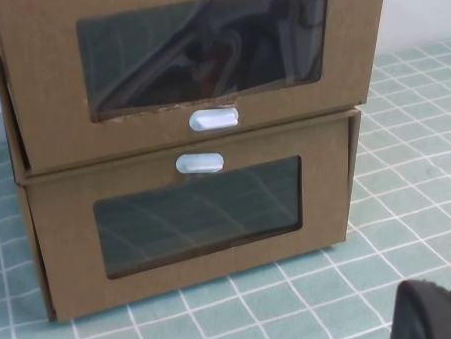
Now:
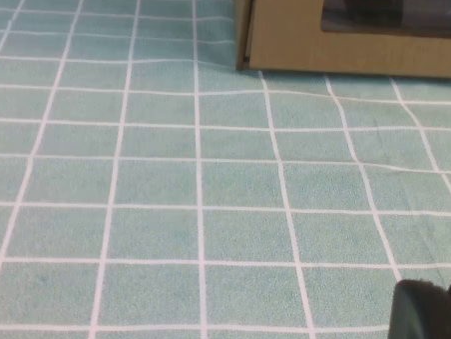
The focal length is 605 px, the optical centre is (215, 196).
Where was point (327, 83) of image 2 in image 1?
[129, 310]
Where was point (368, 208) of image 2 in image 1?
out of view
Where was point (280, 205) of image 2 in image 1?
out of view
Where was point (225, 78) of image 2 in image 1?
[41, 337]
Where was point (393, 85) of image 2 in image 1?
[180, 295]
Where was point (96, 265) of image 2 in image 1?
out of view
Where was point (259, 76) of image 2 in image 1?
[71, 323]
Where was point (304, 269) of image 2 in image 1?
out of view
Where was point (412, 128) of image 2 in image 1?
out of view
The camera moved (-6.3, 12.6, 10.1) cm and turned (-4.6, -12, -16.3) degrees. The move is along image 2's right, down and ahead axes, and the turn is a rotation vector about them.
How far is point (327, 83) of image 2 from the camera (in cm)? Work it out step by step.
Match in image 1: (129, 310)
Lens distortion: small
Corrected for the turn = (129, 310) rotated by (4.6, 12, 16.3) degrees = (234, 250)
Disparity in y = 250 - 83 = 167 px
Pixels from centre = 250 - 196 = 54 px
Depth = (focal length * move down - pixels from centre * move ahead) / disparity = (605 * 12.6 - 54 * 10.1) / 167 = (7623 - 545.4) / 167 = 7077.6 / 167 = 42.4 cm
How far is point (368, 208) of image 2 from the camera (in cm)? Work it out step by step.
Match in image 1: out of view, so can't triangulate
Depth by eye: about 32.6 cm
